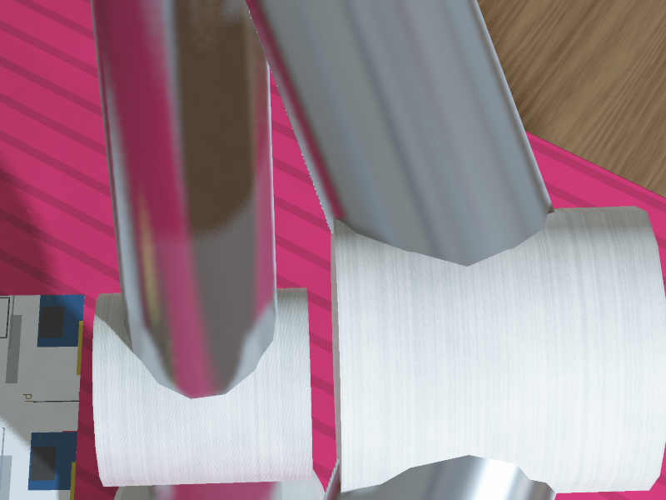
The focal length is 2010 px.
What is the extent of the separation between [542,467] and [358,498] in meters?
0.056

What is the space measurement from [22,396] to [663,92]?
1415 mm

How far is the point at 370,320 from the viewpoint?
1.904ft

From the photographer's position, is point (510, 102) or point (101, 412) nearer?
point (510, 102)

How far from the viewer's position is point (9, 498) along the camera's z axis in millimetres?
1090

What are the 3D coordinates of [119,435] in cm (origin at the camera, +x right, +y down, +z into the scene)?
(-9.4, 8.1, 88.1)

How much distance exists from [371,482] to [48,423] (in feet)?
1.786

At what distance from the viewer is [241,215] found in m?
0.816

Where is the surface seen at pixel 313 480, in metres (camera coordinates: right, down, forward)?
(-0.010, 0.121, 1.059)

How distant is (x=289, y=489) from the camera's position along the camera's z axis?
105.6 centimetres

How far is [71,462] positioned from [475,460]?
546 millimetres

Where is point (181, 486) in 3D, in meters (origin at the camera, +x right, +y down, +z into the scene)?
(-0.071, 0.110, 0.939)

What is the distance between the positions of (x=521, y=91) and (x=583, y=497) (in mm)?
1342

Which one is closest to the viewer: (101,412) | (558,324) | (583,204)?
(558,324)

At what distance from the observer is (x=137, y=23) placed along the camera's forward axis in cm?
74.4

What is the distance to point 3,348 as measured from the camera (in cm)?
113.9

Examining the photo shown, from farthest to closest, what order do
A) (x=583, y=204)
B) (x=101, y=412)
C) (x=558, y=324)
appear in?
1. (x=583, y=204)
2. (x=101, y=412)
3. (x=558, y=324)

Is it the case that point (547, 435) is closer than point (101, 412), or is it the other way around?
point (547, 435)

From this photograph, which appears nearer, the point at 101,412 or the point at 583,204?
the point at 101,412

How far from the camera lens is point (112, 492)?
1093 millimetres

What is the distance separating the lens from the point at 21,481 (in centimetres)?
109.6

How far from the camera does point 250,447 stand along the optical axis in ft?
2.909

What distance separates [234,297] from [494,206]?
269mm
